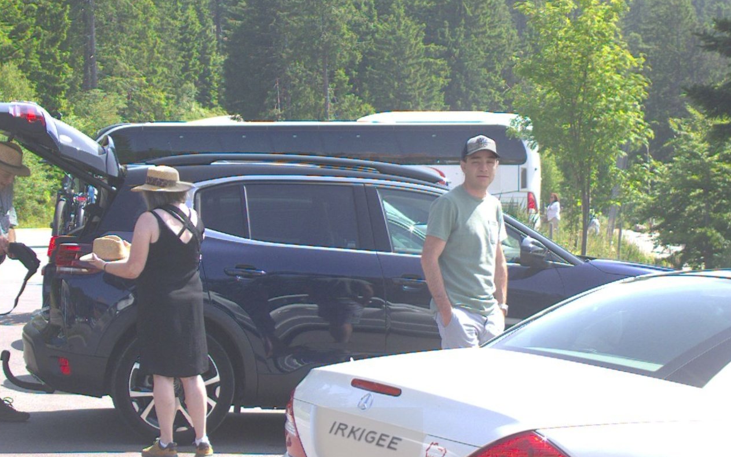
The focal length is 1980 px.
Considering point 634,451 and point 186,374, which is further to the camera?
point 186,374

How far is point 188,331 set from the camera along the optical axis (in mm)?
10519

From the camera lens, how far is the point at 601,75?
2724 centimetres

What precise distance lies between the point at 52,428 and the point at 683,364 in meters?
7.02

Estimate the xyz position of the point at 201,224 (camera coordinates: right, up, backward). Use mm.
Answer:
(-864, 20, -10443)

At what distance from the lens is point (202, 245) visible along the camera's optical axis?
10.5 meters

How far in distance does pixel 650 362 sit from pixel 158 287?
535 cm

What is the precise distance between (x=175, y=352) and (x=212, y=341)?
8.3 inches

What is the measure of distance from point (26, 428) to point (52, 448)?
862 mm

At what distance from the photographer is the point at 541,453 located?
5420 millimetres

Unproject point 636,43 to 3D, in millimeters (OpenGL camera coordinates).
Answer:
(3688, 2501, -27099)

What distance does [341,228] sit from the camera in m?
12.4

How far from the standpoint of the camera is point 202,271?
1056 centimetres

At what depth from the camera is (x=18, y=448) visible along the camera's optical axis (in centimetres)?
1125

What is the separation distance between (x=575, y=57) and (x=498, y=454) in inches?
871

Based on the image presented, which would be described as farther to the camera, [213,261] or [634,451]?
[213,261]

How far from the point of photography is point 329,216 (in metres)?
12.6

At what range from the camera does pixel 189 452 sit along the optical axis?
34.6ft

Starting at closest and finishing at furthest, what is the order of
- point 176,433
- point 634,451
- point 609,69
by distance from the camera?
point 634,451
point 176,433
point 609,69

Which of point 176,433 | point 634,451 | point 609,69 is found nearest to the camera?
point 634,451

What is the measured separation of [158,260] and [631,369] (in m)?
4.88

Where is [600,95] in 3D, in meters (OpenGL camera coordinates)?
(3.21, 1.81, -27.29)
